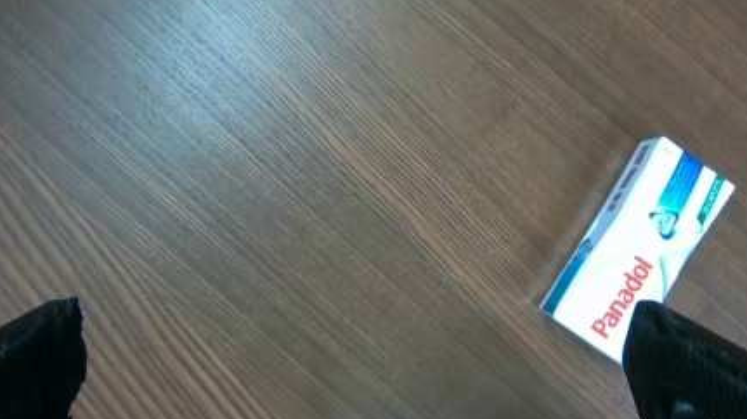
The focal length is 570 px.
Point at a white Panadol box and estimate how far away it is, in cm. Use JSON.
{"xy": [666, 198], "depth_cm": 30.9}
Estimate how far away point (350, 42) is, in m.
0.34
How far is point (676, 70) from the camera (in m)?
0.35
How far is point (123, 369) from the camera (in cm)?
30.0
